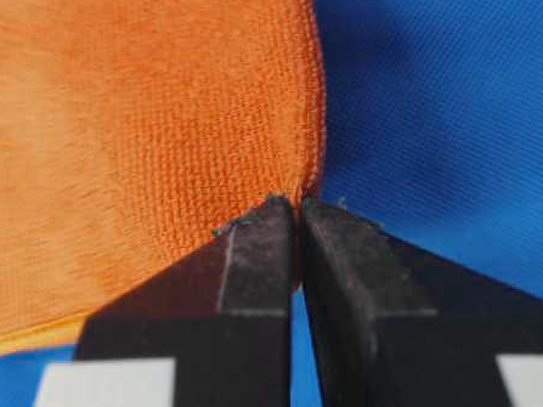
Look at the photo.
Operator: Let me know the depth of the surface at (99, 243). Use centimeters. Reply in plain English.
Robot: The surface at (99, 243) is at a depth of 19.3 cm.
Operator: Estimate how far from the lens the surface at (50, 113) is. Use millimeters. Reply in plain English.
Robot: Looking through the camera, the surface at (50, 113) is about 196 mm away.
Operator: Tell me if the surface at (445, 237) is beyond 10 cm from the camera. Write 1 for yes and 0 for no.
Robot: 1
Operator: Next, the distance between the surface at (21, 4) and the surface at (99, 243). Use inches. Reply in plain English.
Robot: The distance from the surface at (21, 4) to the surface at (99, 243) is 2.5 in.
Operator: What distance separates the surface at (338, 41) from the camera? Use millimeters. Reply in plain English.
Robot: In camera coordinates, the surface at (338, 41) has a depth of 209 mm.
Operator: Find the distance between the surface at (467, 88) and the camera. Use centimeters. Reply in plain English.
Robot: The distance from the camera to the surface at (467, 88) is 20.9 cm.
